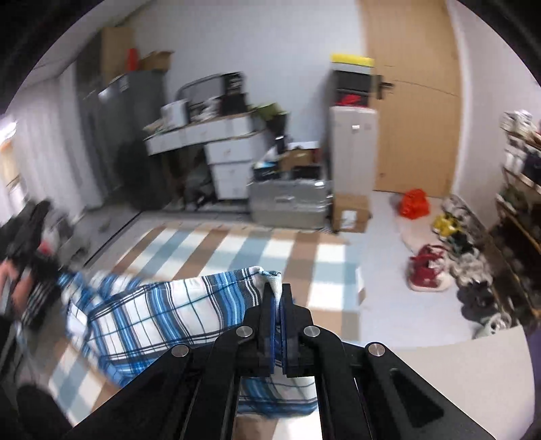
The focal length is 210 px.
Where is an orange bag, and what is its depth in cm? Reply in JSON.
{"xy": [413, 202], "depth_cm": 126.8}
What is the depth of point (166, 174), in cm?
164.0
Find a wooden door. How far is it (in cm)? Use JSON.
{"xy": [412, 101], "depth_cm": 112.0}
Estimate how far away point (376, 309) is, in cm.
78.2
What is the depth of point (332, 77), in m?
1.20
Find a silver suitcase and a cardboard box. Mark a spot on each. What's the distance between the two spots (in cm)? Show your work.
Silver suitcase: pixel (290, 202), depth ≈ 118.3 cm
Cardboard box: pixel (350, 213), depth ≈ 115.5 cm
Gap across the image ≈ 35.2 cm
Depth gap = 118.3 - 115.5 = 2.8 cm
Distance = √(gap across the image² + depth gap²) = √(35.2² + 2.8²) = 35.3 cm
